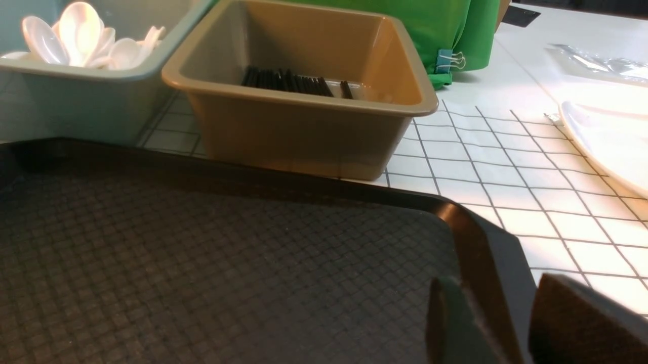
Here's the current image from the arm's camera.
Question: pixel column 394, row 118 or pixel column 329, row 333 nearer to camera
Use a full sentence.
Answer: Comparing pixel column 394, row 118 with pixel column 329, row 333, the nearer to the camera is pixel column 329, row 333.

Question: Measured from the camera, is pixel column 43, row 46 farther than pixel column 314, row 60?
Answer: No.

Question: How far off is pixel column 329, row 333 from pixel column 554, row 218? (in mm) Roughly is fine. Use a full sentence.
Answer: The estimated distance from pixel column 329, row 333 to pixel column 554, row 218 is 259mm.

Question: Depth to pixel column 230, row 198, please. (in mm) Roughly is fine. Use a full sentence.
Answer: The z-distance from the camera to pixel column 230, row 198 is 394mm.

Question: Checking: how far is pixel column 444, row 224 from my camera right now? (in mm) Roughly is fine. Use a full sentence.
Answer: Looking through the camera, pixel column 444, row 224 is about 403mm away.

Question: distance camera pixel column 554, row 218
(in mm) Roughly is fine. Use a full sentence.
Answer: The depth at pixel column 554, row 218 is 430mm.

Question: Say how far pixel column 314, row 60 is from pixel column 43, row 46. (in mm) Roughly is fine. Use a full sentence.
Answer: The segment joining pixel column 314, row 60 and pixel column 43, row 46 has a length of 309mm.

